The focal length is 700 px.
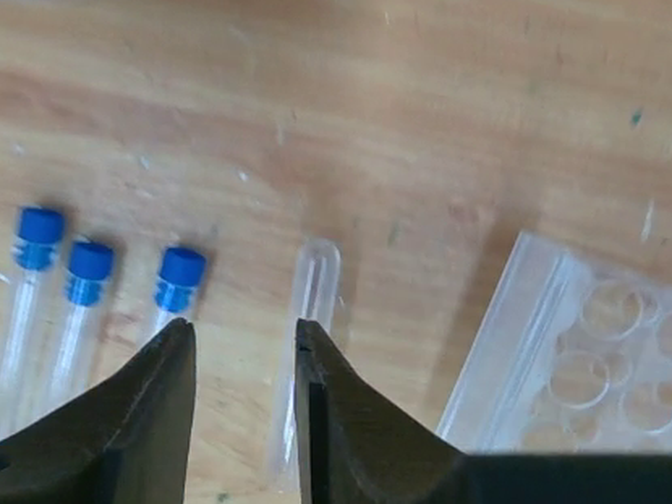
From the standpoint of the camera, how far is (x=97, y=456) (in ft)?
0.248

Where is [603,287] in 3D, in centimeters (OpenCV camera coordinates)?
(7.5, 1.0, 20.4)

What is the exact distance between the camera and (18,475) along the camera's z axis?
6.7 cm

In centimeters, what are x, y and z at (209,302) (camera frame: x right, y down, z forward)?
(-3.9, 1.5, 20.8)

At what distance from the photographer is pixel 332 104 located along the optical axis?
0.197 meters

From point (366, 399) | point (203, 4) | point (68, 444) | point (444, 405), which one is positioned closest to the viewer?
point (68, 444)

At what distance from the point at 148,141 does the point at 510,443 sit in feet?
0.458

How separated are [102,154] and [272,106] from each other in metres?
0.053

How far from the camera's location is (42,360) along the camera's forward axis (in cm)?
21.1

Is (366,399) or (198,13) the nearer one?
(366,399)

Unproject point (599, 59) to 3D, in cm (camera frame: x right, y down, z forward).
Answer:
(7.1, -5.2, 19.4)

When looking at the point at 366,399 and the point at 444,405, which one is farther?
the point at 444,405

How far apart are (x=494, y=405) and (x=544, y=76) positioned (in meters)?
0.095

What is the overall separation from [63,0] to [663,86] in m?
0.168

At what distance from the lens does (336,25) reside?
0.634 feet

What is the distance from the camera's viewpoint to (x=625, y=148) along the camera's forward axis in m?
0.198

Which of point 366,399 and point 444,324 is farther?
point 444,324

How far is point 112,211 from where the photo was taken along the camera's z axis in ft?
0.669

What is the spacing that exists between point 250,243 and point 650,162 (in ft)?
0.373

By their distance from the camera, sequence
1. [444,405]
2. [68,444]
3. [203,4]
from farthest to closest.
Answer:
[444,405], [203,4], [68,444]

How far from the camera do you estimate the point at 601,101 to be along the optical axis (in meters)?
0.196

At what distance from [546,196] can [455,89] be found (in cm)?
3.9

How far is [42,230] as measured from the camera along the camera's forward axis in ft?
0.643
